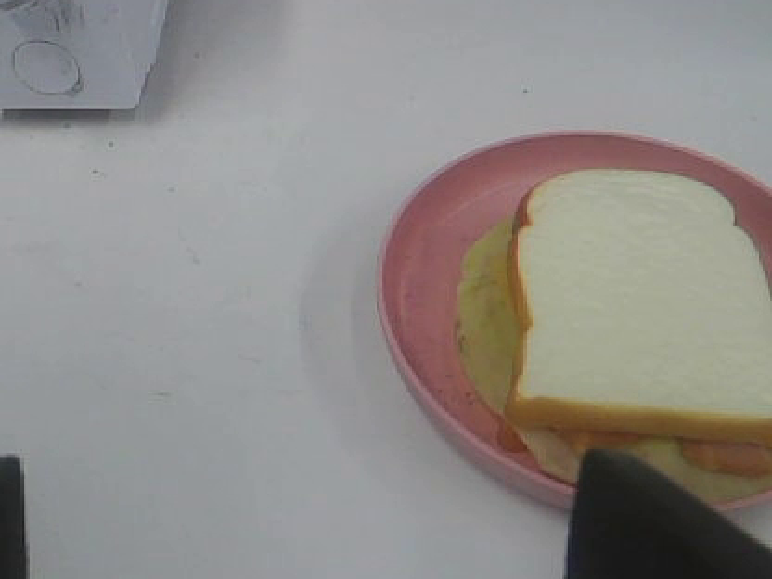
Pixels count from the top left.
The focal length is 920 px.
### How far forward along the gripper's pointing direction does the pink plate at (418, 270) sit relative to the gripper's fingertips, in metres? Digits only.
0.322

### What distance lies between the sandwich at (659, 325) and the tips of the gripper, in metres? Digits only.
0.294

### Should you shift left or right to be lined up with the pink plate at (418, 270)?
right

